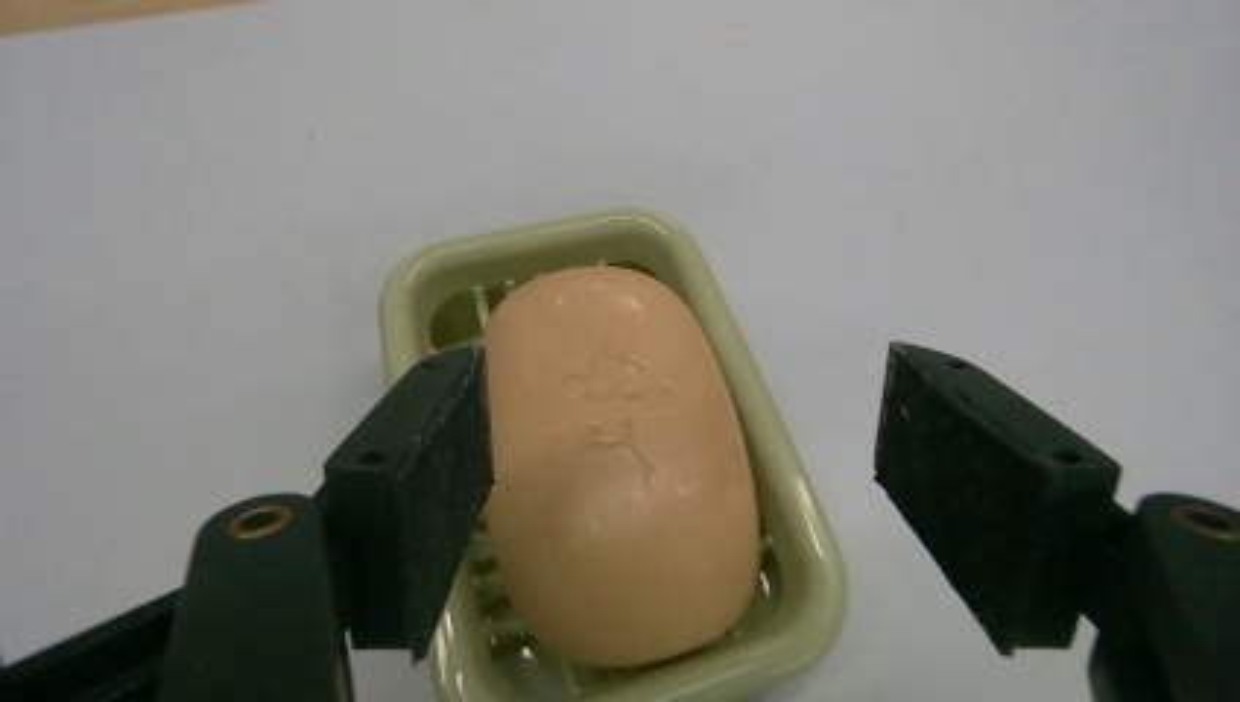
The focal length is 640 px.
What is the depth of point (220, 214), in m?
0.206
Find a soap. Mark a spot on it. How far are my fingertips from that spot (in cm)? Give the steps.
Where the fingertips would meet: pixel (674, 393), depth ≈ 11.4 cm
Soap: pixel (621, 484), depth ≈ 12.1 cm
Ahead = object depth − fingertip depth = 12.1 − 11.4 = 0.7 cm
Right of the fingertips ≈ -0.9 cm
Down from the fingertips ≈ 1.8 cm
Distance = √(ahead² + right² + down²) = √(0.7² + (-0.9)² + 1.8²) = 2.1 cm
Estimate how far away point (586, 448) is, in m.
0.124
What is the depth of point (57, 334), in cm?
18.1
